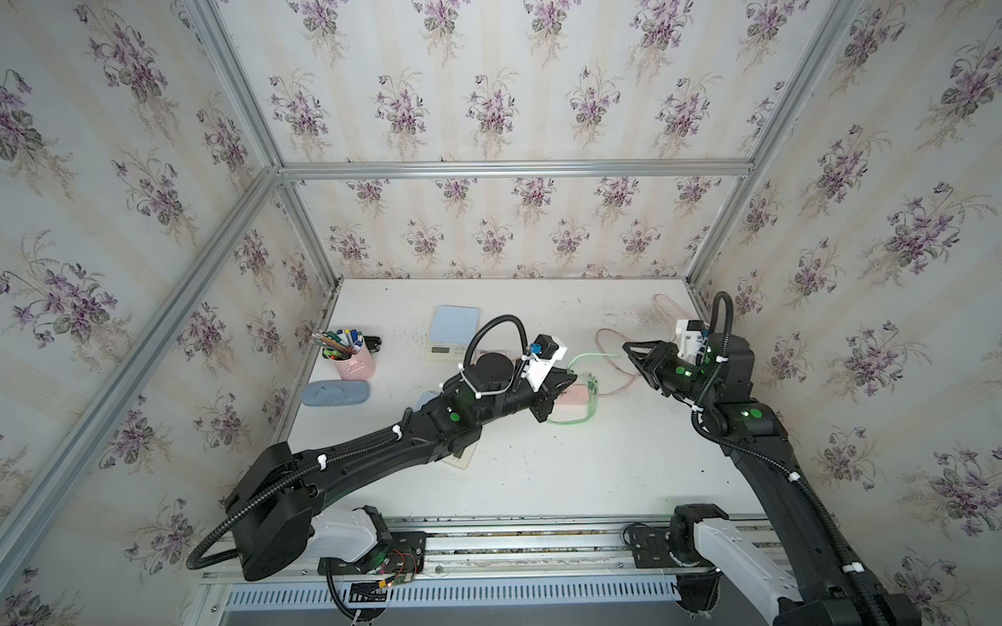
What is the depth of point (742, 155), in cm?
96.1
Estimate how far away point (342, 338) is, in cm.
93.8
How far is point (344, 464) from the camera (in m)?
0.451
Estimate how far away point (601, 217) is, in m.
1.106
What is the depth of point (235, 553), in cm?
40.7
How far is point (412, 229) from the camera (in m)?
1.123
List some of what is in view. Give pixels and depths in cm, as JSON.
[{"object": "aluminium enclosure frame", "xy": [749, 170], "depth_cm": 96.0}, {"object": "coloured pens", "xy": [340, 344], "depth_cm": 94.0}]
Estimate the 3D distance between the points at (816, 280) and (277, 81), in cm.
123.5
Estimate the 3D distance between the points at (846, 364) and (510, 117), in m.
0.882
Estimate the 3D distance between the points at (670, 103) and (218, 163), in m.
0.987
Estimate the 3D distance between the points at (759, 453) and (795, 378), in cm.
51.1
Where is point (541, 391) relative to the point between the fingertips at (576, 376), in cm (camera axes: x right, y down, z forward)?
-7.1, 1.1, -8.1
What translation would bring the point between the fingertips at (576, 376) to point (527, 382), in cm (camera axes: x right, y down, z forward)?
-9.4, -0.1, -6.2
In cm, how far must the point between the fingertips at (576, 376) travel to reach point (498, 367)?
20.0
